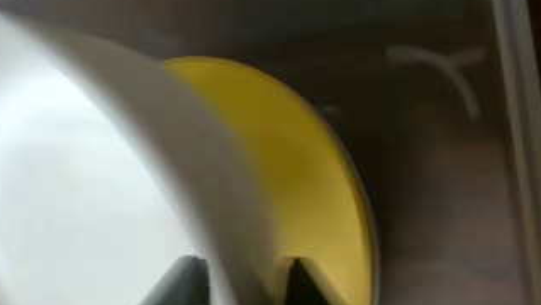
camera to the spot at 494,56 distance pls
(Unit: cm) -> 18.2 centimeters or so.
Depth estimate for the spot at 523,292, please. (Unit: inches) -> Roughly 6.9 inches.
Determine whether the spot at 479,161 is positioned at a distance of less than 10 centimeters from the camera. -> No.
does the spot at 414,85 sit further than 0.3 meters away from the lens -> No.
